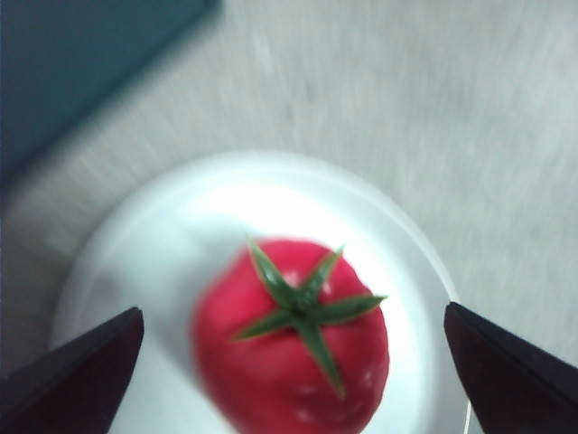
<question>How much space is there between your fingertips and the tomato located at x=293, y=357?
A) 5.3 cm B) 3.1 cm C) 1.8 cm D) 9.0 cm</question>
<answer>B)</answer>
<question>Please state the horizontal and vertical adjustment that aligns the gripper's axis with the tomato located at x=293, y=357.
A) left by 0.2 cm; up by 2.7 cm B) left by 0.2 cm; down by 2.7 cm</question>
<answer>B)</answer>
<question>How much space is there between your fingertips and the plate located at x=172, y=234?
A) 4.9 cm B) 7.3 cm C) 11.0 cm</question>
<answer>C)</answer>
